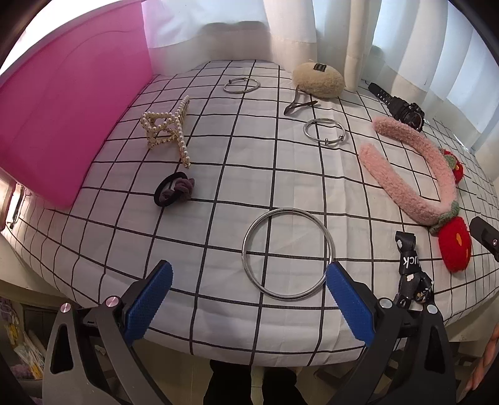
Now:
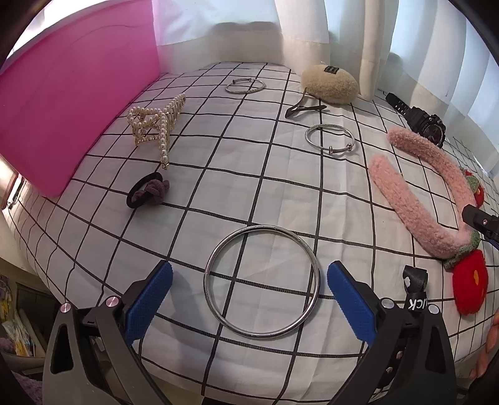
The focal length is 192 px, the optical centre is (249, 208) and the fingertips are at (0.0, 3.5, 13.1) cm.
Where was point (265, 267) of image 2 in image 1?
[290, 241]
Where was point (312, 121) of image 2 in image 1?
[307, 116]
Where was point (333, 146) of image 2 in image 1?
[328, 138]
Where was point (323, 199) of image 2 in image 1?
[325, 183]
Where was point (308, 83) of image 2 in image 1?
[299, 81]
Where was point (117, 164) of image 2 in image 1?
[133, 168]
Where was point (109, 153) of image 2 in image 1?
[119, 158]
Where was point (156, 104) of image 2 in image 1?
[158, 107]
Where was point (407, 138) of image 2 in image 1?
[389, 126]
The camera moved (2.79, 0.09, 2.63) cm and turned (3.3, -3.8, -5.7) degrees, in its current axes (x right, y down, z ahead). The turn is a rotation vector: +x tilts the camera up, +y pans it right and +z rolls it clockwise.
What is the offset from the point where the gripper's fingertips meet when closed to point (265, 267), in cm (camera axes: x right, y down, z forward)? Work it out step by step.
In image 1: (290, 241)
Lens distortion: small
Corrected for the turn = (290, 241) rotated by (-3.3, 3.8, 5.7) degrees = (300, 258)
Parallax in x = 300 − 265 = 35 px
Pixels from centre = 300 − 249 = 51 px
Depth = (focal length × move right − pixels from centre × move ahead) / parallax = (192 × 2.79 − 51 × 2.63) / 35 = (535.68 − 134.13) / 35 = 401.55 / 35 = 11.5 cm
Right of the camera ≈ 1.0 cm
Down from the camera ≈ 3.7 cm
From the fingertips = (right, down, depth) − fingertips = (1.0, 3.7, 11.5) − (0.0, 3.5, 13.1) = (1.0, 0.2, -1.6) cm
Between the fingers? yes
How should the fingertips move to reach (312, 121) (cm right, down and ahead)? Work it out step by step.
In image 1: (307, 116)
Lens distortion: too large to triangulate
Depth by eye ≈ 18.4 cm
Right of the camera ≈ 6.8 cm
Down from the camera ≈ -9.3 cm
From the fingertips = (right, down, depth) − fingertips = (6.8, -9.3, 18.4) − (0.0, 3.5, 13.1) = (6.8, -12.8, 5.3) cm
Between the fingers? no
